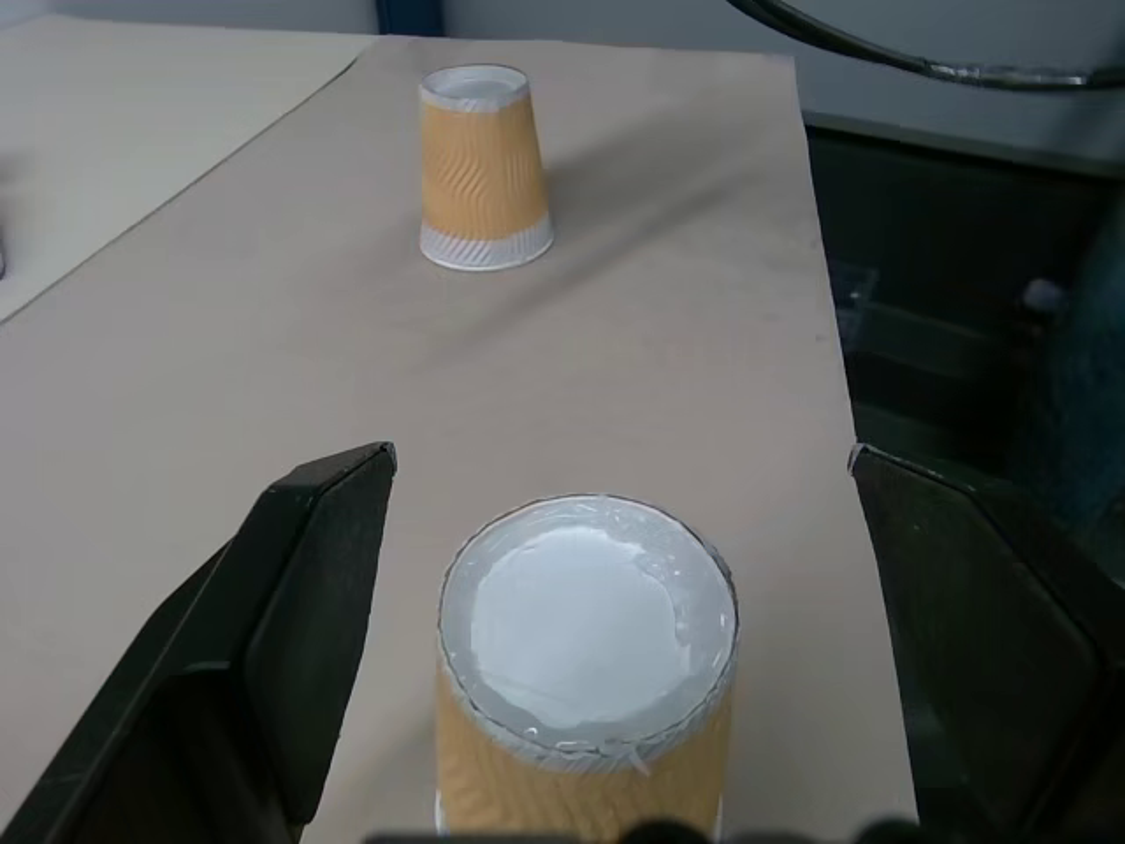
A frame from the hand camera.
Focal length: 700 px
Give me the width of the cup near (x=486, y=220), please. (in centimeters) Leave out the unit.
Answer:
5.9
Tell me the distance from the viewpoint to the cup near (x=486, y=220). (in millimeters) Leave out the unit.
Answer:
343
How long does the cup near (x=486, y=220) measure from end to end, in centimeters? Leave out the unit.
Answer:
9.8
